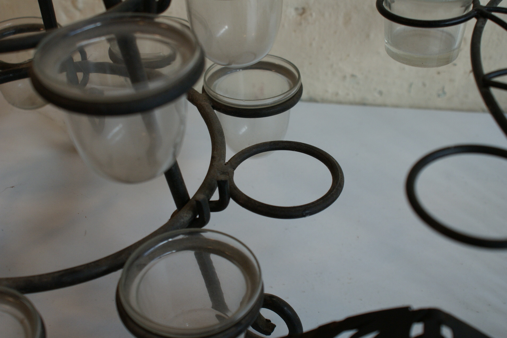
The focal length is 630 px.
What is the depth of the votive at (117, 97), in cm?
27.7
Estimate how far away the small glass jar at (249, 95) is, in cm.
45.7
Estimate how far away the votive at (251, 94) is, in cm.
45.7
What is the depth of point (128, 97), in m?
0.245
